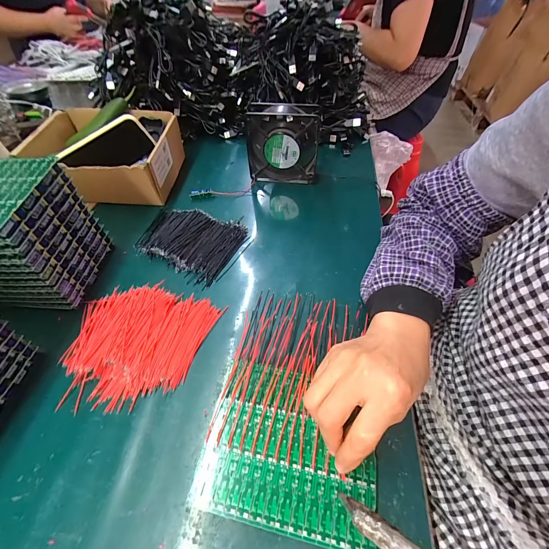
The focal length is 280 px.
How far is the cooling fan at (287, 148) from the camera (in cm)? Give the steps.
Opposite edges: (284, 103), (284, 183)
Actual size ≈ 13.9 cm
Size in the image = 183 − 103 = 80 px
Distance from the camera = focal length × actual size ÷ size in the image = 280 × 13.9 ÷ 80 = 48.6 cm
